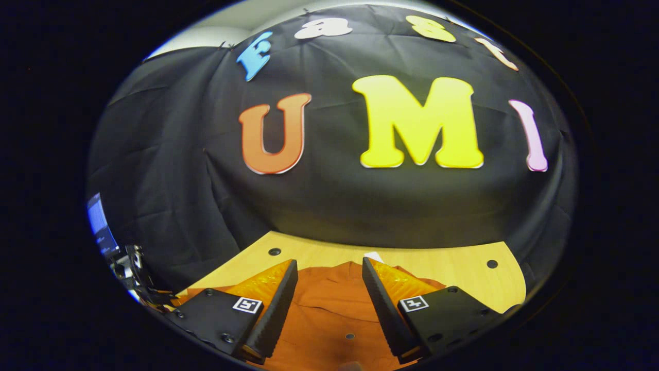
Checking the surface at (381,234) against the surface at (215,205), the farther from the camera turns out to be the surface at (215,205).
Relative to the camera, the surface at (235,175) sits at a depth of 612mm.
The distance of the surface at (215,205) from the surface at (235,175) is about 203mm.
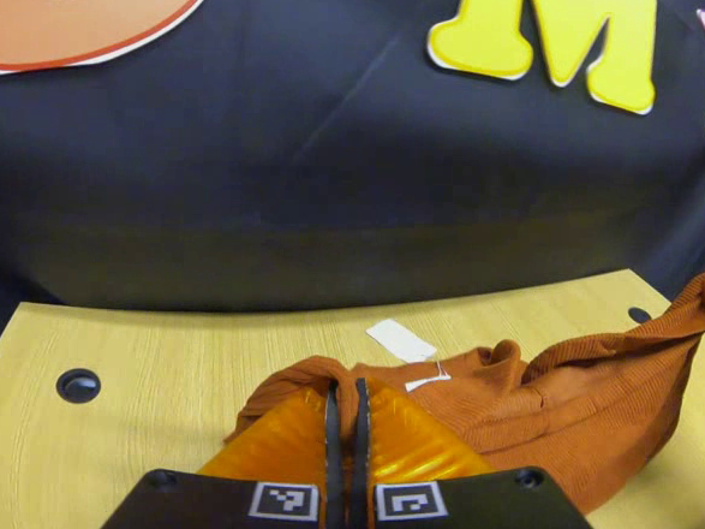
Checking the surface at (495,118) against the surface at (344,510), the farther from the camera turns out to be the surface at (495,118).
Relative to the camera, the surface at (550,167) sits at a depth of 373mm.
The distance of the surface at (495,118) from the surface at (91,218) is about 393mm.
